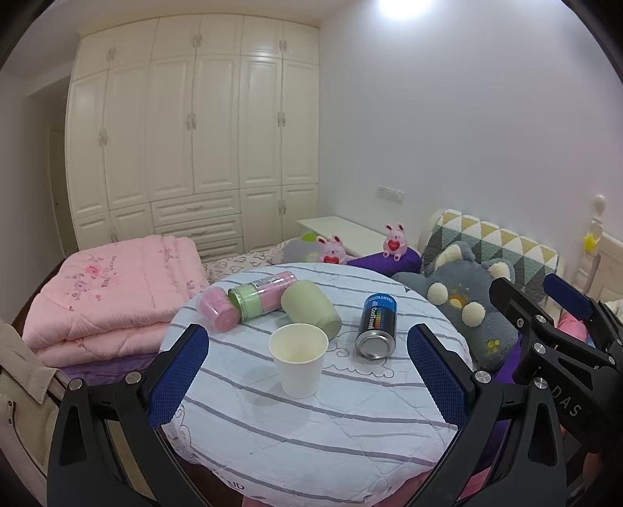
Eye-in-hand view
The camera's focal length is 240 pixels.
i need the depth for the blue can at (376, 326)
34.4 centimetres

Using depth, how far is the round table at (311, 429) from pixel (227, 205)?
198.5 centimetres

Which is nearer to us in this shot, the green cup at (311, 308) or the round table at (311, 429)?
the round table

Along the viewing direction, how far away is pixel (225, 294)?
42.8 centimetres

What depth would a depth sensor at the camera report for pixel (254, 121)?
181.9 centimetres

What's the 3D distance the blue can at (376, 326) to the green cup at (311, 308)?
11.0 centimetres

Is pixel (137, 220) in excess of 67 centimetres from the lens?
yes

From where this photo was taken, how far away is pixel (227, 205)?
197.1 centimetres

